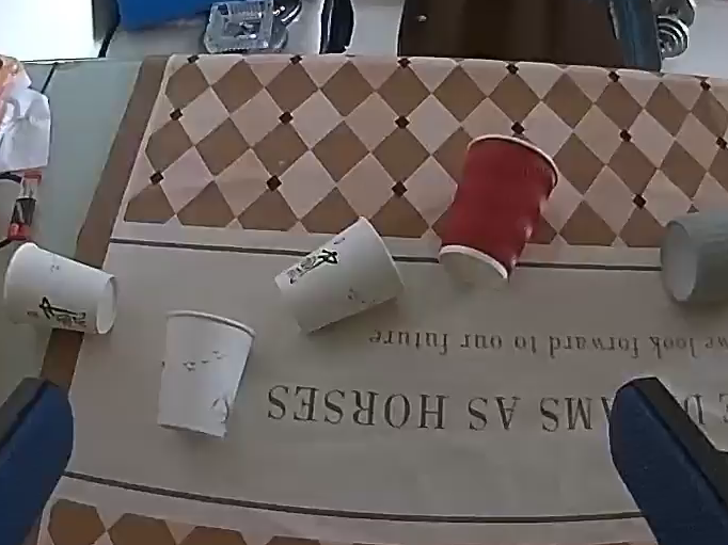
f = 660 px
Does the red ribbed cup located at (495, 207) fall inside the right half of the frame? Answer: Yes.
To carry something from the red ribbed cup located at (495, 207) over to the white printed cup located at (341, 274), which direction in the camera image does the arm travel, right or left? Answer: Left.
